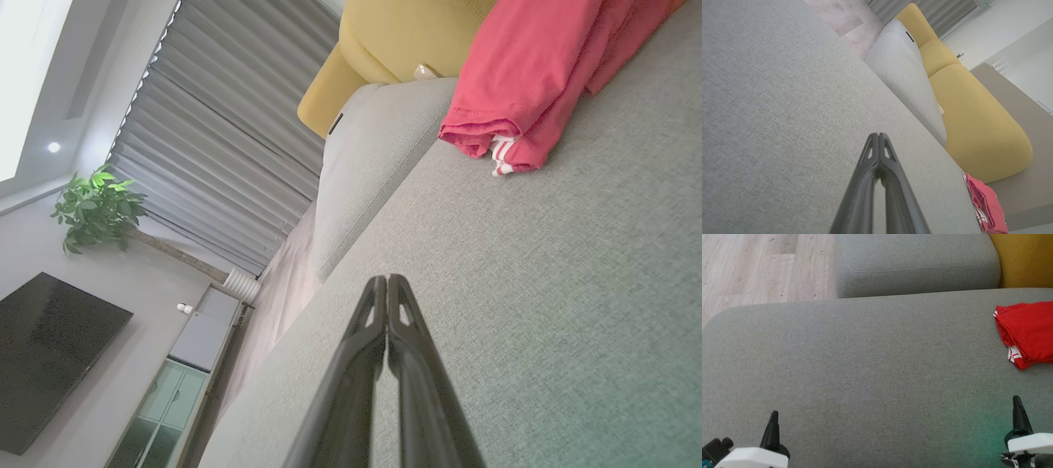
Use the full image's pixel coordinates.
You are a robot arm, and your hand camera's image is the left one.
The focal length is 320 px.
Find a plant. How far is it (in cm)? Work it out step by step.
Position in the image: (97, 207)
Opposite edges: (73, 254), (119, 180)
Size in pixels = √((119 - 73)² + (254 - 180)²) = 87 px
Real size ≈ 79.3 cm
Depth = focal length × real size / size in pixels = 320 × 79.3 / 87 = 291.7 cm
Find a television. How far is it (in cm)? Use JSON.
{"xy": [25, 363], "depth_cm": 186.7}
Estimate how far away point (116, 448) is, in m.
1.697
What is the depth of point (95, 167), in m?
3.407
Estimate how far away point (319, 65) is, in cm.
333.1
